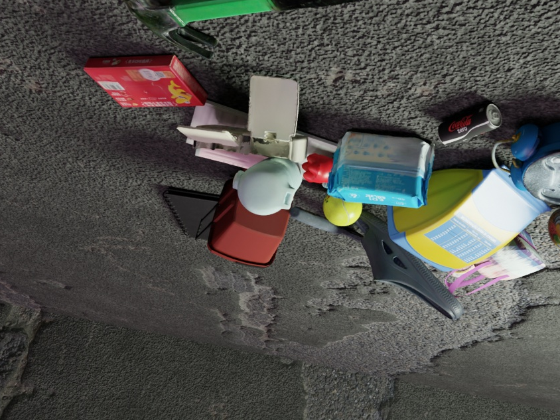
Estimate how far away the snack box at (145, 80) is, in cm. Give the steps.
Opposite edges: (83, 67), (207, 97)
Real size across the line of sight ≈ 16.8 cm
Apparent size = √((207 − 83)² + (97 − 67)²) = 128 px
Focal length ≈ 610 px
Depth = focal length × real size ÷ apparent size = 610 × 16.8 ÷ 128 = 80.1 cm
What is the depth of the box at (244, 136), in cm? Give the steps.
Opposite edges: (177, 128), (306, 139)
Real size across the line of sight ≈ 16.9 cm
Apparent size = √((306 − 177)² + (139 − 128)²) = 129 px
Depth = focal length × real size ÷ apparent size = 610 × 16.9 ÷ 129 = 79.9 cm
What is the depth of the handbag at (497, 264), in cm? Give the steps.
Opposite edges: (451, 293), (535, 247)
Real size across the line of sight ≈ 16.8 cm
Apparent size = √((535 − 451)² + (293 − 247)²) = 96 px
Depth = focal length × real size ÷ apparent size = 610 × 16.8 ÷ 96 = 106.8 cm
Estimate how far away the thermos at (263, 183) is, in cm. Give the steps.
Opposite edges: (232, 183), (301, 183)
Real size across the line of sight ≈ 9.4 cm
Apparent size = 301 − 232 = 69 px
Depth = focal length × real size ÷ apparent size = 610 × 9.4 ÷ 69 = 83.1 cm
